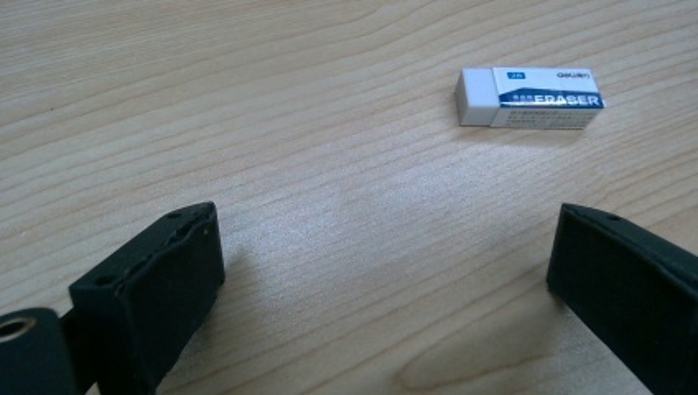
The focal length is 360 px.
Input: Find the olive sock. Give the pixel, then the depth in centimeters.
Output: I don't see an olive sock.
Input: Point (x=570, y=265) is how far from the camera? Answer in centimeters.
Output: Seen from the camera, point (x=570, y=265) lies at a depth of 8.0 centimetres.
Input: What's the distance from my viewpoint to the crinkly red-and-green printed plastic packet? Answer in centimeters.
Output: The camera can't see the crinkly red-and-green printed plastic packet from here.
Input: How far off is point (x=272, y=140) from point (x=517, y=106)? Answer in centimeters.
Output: The straight-line distance between point (x=517, y=106) and point (x=272, y=140) is 8.0 centimetres.
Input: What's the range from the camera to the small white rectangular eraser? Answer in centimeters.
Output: The range from the camera to the small white rectangular eraser is 11.4 centimetres.
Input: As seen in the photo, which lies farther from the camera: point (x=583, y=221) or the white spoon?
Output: I don't see the white spoon anywhere in the frame.
